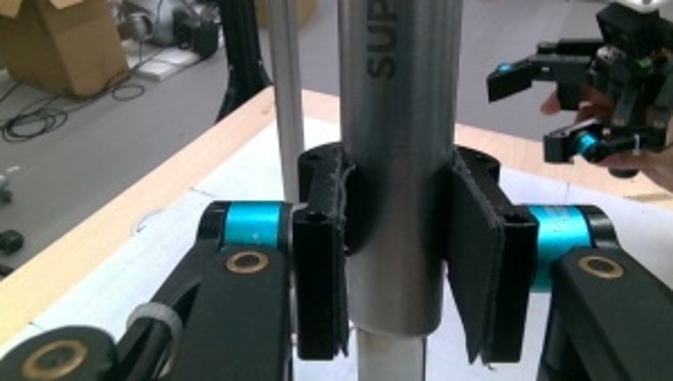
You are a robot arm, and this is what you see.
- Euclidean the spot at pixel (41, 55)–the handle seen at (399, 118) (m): 2.37
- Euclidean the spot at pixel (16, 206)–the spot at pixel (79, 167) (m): 0.23
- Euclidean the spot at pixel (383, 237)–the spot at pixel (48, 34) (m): 2.23
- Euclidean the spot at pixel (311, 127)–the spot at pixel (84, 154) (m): 1.43
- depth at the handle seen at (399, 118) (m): 0.08
